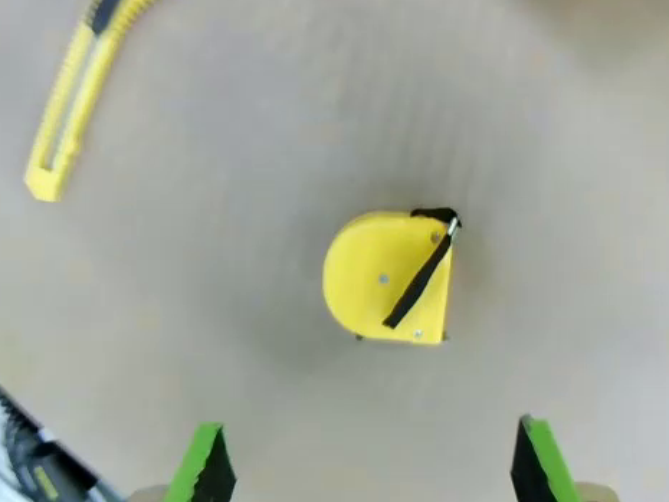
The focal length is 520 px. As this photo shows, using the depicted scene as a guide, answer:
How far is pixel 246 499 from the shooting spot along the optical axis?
298 millimetres

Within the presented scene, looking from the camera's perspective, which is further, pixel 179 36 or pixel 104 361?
pixel 104 361

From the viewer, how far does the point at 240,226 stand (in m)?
0.254

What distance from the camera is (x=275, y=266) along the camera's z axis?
0.257 metres

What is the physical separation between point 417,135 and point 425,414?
0.483ft

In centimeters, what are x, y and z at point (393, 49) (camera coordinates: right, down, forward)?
(2.6, -9.2, 22.7)

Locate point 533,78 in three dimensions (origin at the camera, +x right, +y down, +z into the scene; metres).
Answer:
(0.091, -0.081, 0.223)

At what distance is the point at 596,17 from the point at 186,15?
0.646 feet

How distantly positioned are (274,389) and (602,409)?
187 millimetres

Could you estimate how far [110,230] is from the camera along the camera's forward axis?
10.26 inches

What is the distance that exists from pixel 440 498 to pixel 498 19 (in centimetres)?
26.6

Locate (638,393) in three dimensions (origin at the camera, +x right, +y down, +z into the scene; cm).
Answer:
(17.4, 8.1, 25.8)

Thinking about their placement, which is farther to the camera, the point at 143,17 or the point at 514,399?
the point at 514,399

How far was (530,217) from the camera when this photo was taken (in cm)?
24.0

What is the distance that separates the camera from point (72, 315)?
0.905ft

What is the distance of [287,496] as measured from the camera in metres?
0.295

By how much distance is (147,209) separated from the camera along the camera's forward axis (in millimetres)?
256

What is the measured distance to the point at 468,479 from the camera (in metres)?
0.281

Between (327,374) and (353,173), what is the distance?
10.6 centimetres

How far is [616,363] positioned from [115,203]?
28.3 centimetres
